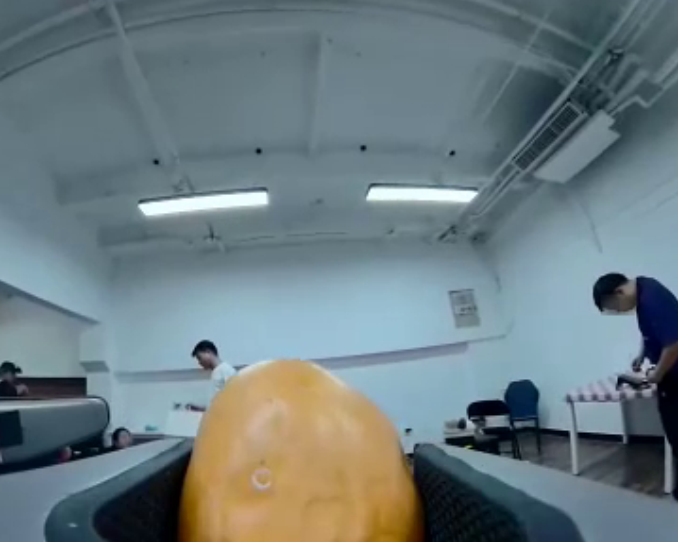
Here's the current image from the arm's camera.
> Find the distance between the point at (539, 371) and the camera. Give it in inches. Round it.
147 inches
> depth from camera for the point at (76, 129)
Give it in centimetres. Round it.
213 centimetres
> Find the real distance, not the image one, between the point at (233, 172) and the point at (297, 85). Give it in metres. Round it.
1.28 metres
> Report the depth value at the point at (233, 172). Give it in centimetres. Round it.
323 centimetres
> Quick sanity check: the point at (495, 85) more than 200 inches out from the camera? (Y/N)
N
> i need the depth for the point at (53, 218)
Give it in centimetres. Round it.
253 centimetres
